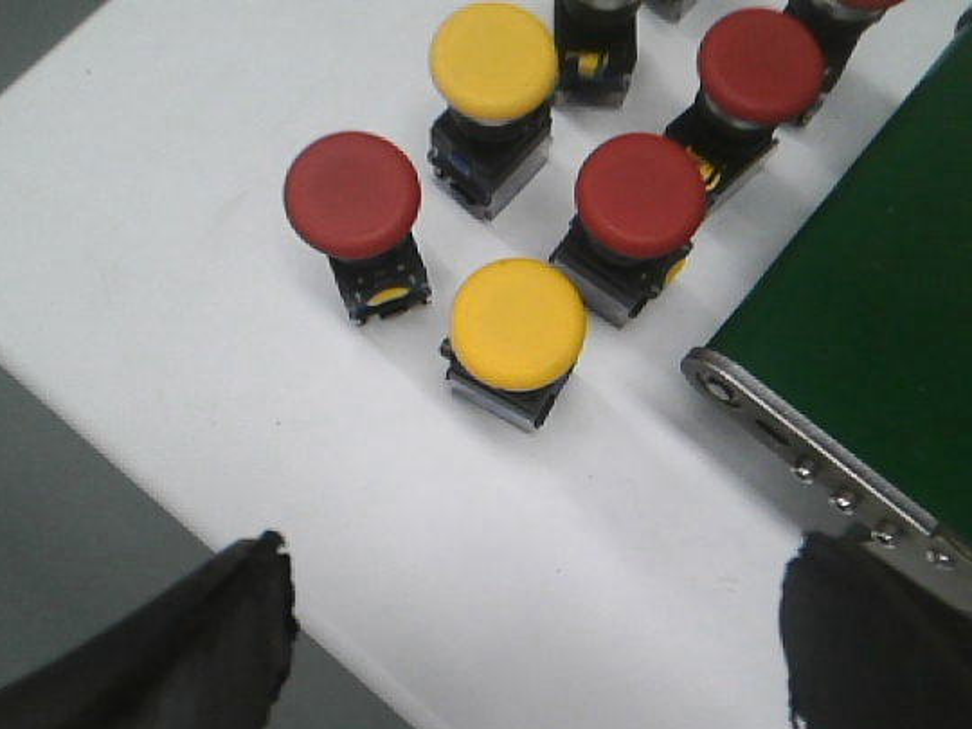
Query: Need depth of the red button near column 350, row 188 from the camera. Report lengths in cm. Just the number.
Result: 24.7
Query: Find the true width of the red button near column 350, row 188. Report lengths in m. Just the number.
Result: 0.037
